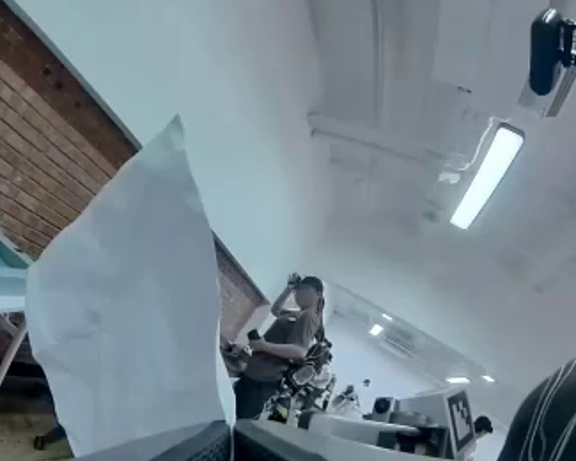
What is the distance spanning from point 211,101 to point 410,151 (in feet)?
5.10

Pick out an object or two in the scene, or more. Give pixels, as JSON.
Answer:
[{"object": "sheet", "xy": [126, 316]}]

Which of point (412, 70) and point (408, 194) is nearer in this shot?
point (412, 70)

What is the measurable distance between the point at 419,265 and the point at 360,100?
2155 millimetres

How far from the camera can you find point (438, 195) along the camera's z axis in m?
2.56

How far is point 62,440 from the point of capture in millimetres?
692

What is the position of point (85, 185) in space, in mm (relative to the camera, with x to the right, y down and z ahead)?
(-919, -258, 1045)

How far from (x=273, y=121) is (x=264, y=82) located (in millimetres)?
312

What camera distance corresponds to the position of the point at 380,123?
8.116 ft

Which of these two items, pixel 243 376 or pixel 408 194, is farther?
pixel 408 194

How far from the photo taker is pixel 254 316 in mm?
3408

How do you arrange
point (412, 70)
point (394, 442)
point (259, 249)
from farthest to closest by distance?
1. point (259, 249)
2. point (412, 70)
3. point (394, 442)

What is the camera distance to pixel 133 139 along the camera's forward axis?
3.636ft

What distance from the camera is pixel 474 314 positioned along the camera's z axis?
10.020 ft

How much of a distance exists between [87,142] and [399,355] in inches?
242.65

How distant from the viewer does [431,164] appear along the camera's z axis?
2.10 metres

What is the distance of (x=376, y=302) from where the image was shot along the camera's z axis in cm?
334.3

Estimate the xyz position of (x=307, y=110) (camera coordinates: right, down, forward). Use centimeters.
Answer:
(18.7, -102.1, 231.8)
